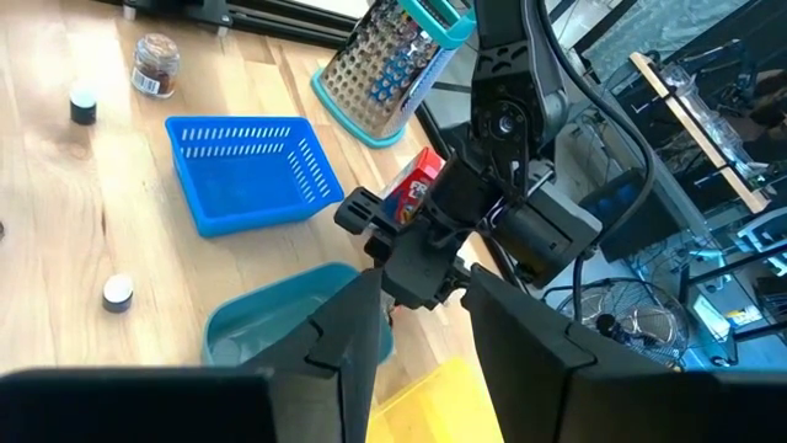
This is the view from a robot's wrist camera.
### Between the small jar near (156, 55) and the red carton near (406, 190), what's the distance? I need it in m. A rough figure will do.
About 0.29 m

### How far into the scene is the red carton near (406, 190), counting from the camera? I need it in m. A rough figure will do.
About 0.45 m

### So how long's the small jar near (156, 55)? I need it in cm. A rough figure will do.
About 6 cm

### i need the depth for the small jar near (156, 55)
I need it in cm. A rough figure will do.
About 39 cm

